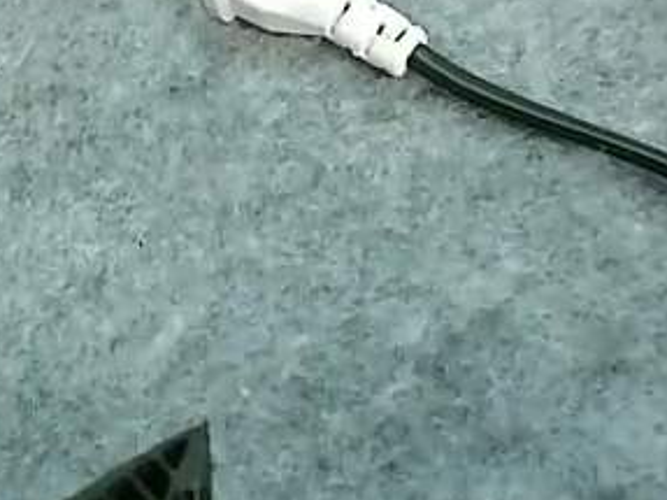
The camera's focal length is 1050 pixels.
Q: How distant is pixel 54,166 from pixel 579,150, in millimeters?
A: 93
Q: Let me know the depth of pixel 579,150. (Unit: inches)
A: 7.1
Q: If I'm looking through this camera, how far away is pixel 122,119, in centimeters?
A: 19.3
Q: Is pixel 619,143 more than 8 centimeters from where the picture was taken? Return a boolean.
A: True
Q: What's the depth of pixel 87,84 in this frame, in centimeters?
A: 19.6
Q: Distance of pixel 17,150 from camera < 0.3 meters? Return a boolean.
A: True
